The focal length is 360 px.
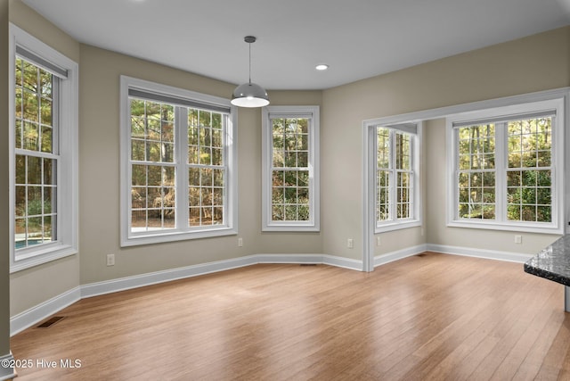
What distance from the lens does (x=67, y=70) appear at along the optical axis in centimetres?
380

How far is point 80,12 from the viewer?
3.27 meters

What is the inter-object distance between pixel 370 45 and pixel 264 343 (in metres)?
3.24

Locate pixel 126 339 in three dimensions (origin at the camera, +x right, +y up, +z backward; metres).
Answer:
(-1.28, -1.20, -2.93)

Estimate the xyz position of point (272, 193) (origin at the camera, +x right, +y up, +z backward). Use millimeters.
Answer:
(-196, -44, -5934)

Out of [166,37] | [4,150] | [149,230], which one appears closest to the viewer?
[4,150]

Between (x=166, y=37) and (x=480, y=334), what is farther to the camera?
(x=166, y=37)

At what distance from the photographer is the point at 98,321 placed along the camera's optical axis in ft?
10.9

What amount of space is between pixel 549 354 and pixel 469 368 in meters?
0.70

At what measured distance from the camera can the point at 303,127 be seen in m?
5.95

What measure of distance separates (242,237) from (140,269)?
1.62m

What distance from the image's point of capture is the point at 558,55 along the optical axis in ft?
11.9

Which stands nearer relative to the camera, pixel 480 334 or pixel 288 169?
pixel 480 334

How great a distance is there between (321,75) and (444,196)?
3578mm

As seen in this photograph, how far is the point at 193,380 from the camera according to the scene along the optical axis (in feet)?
7.55

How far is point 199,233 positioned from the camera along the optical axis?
5.11m

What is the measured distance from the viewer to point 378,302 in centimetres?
388

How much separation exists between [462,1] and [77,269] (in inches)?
180

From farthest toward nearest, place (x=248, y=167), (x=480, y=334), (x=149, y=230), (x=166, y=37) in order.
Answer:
(x=248, y=167)
(x=149, y=230)
(x=166, y=37)
(x=480, y=334)

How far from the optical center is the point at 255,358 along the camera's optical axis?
2607mm

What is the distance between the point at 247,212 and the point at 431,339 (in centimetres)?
340

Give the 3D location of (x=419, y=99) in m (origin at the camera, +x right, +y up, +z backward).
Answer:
(1.73, 1.17, -4.68)

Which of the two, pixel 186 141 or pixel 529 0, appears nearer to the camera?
pixel 529 0
